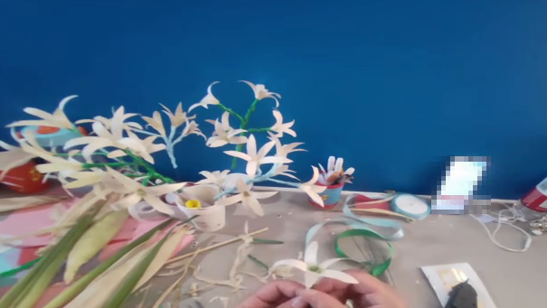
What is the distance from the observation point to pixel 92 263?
43.5cm

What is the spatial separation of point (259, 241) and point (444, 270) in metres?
0.31

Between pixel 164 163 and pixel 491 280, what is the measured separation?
60.0 centimetres

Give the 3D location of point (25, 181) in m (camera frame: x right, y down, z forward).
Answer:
(-0.453, 0.078, 0.599)

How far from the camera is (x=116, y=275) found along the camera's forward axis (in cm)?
38.9

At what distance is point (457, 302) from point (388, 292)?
9.42 inches

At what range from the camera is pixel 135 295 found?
389mm

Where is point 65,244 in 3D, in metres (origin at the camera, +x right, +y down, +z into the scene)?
(-0.311, 0.187, 0.454)

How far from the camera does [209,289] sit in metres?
0.39

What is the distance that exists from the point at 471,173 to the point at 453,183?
0.131 feet

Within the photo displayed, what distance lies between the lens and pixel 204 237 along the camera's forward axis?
491 millimetres

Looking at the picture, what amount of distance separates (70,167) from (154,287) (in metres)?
0.26

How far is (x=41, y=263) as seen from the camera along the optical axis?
42.3cm

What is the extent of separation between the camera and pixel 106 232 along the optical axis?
0.49m

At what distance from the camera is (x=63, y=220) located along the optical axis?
490 millimetres

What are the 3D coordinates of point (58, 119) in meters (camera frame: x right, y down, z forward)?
(-0.200, -0.038, 0.317)

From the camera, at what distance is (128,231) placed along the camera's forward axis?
50.8 centimetres
